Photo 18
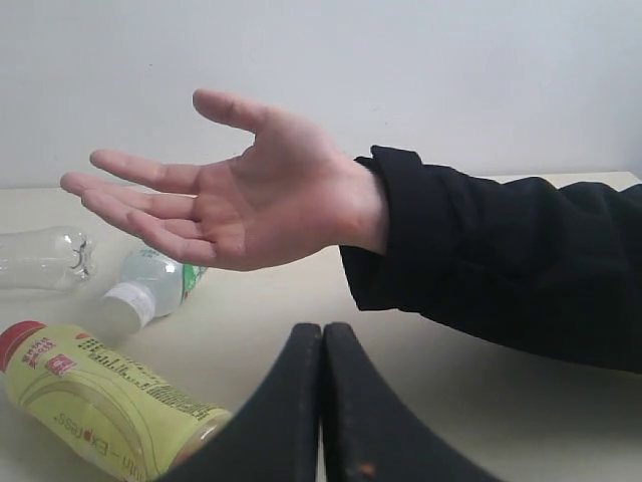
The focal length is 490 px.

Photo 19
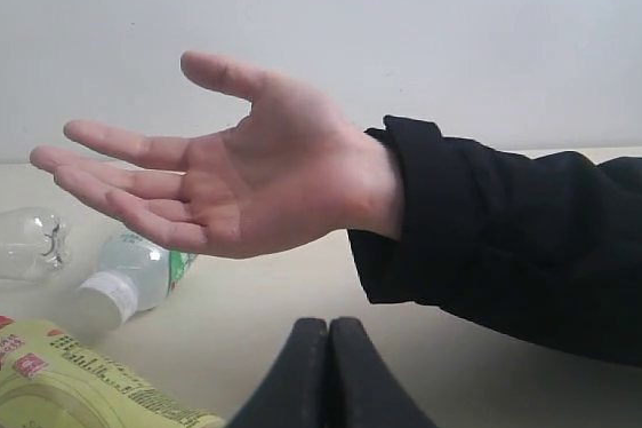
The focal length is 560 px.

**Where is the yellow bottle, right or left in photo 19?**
Left

